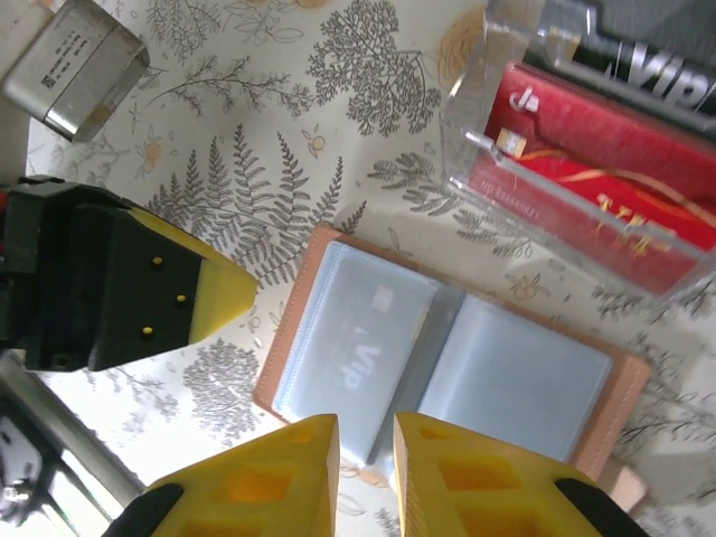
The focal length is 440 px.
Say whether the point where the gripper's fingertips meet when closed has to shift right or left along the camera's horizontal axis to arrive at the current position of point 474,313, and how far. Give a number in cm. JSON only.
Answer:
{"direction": "right", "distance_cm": 4.7}

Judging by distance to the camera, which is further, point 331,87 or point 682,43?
point 331,87

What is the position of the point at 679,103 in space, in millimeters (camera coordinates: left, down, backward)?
(-99, -51, -134)

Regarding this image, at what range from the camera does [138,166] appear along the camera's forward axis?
29.2cm

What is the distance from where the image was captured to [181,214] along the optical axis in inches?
10.77

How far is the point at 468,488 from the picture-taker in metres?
0.072

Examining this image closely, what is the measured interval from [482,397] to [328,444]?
12.4 cm

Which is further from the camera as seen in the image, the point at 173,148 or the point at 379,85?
the point at 173,148

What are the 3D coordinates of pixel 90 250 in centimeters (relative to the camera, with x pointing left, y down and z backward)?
(9.8, -0.7, -15.6)

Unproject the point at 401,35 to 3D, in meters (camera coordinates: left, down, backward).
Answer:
(-0.020, -0.116, -0.216)

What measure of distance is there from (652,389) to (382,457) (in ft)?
0.382

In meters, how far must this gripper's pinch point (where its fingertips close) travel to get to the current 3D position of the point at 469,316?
0.106

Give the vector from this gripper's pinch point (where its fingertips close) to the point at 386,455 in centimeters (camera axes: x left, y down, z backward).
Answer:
(-1.1, 5.2, -10.9)

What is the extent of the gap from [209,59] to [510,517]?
290 millimetres

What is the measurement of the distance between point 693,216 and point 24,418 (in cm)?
43.2

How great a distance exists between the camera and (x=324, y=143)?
0.232 meters

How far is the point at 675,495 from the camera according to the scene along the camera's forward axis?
164 millimetres

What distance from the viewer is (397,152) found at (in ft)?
0.706

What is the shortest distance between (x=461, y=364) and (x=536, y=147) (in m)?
0.093

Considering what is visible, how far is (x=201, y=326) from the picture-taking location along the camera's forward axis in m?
0.176

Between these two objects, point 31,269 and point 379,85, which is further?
point 379,85

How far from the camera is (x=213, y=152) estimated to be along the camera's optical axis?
10.43 inches

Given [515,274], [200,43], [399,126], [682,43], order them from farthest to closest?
[200,43] → [399,126] → [515,274] → [682,43]

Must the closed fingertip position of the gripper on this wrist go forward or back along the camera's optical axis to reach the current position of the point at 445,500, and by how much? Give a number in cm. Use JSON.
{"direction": "back", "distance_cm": 3.5}

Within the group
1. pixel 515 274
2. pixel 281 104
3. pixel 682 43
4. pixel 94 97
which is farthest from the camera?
pixel 281 104

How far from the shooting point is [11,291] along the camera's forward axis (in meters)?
0.129

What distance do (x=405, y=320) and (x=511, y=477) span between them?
133mm
